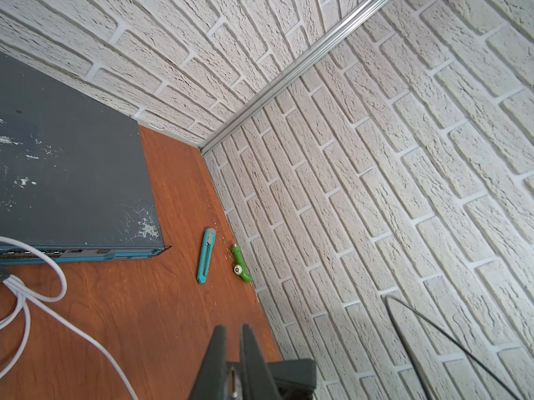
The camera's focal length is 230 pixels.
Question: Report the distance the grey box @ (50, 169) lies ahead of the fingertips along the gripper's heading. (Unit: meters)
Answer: around 0.236 meters

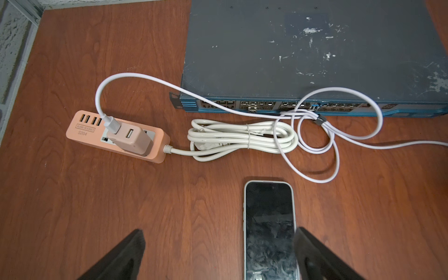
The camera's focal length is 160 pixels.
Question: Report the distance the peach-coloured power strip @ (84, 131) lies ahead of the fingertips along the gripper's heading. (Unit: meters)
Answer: around 0.173 meters

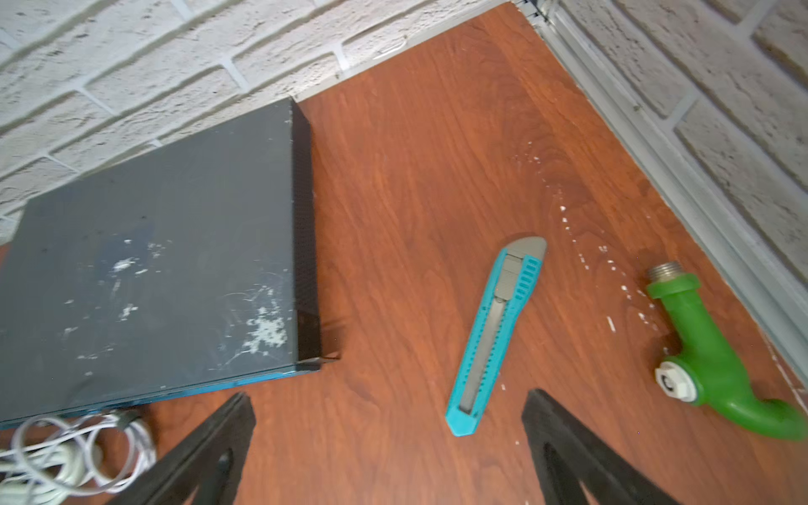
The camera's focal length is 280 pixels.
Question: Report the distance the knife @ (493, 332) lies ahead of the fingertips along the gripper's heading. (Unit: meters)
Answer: around 0.116 meters

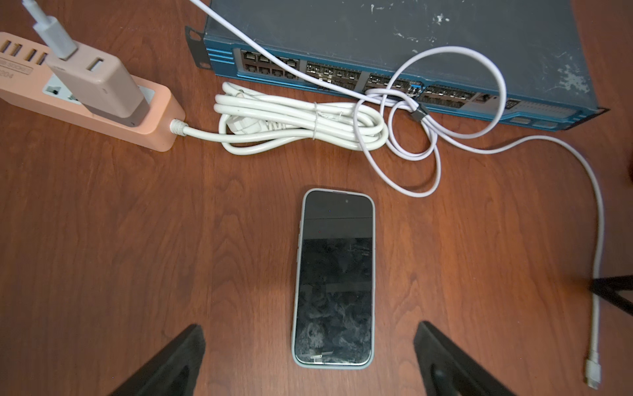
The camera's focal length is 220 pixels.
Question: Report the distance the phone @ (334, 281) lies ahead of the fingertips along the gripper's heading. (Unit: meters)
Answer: around 0.091 meters

